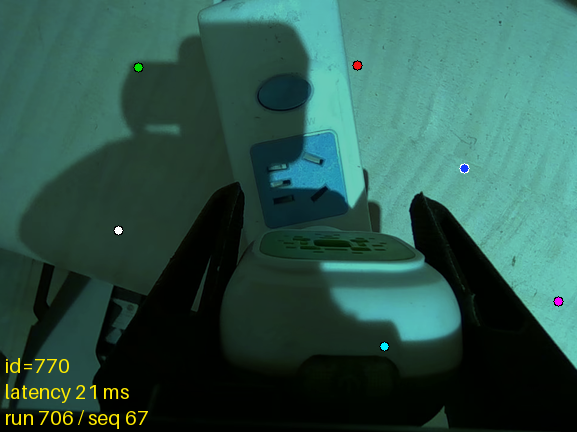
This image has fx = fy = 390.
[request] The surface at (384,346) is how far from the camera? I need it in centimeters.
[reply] 6.8 cm
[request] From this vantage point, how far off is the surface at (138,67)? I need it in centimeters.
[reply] 17.3 cm
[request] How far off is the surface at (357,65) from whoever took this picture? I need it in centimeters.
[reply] 17.7 cm
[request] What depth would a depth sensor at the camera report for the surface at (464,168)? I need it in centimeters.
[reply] 19.1 cm
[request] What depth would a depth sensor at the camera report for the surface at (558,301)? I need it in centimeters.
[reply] 21.2 cm
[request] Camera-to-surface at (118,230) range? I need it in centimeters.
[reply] 18.8 cm
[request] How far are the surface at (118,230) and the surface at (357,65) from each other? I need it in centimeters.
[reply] 13.8 cm
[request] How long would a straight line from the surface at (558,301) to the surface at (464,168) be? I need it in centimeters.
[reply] 9.8 cm
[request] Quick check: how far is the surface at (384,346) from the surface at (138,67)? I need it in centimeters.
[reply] 16.1 cm
